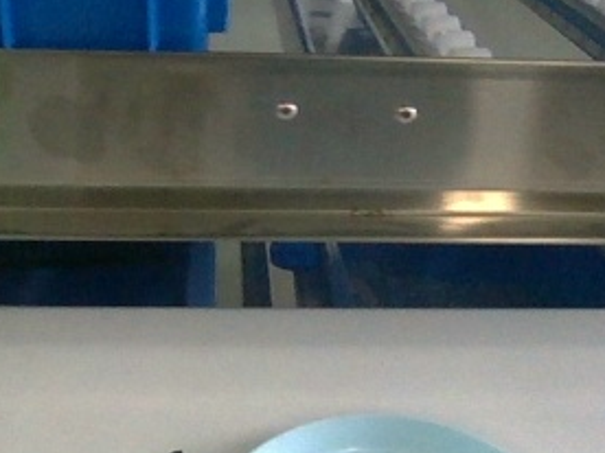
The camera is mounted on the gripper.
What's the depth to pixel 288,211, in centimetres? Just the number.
44.6
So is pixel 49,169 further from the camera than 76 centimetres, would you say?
No
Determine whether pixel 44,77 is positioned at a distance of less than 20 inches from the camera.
Yes
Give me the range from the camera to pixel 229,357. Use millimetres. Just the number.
496
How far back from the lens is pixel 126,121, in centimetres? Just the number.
40.7
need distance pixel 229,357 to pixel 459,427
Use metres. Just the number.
0.133
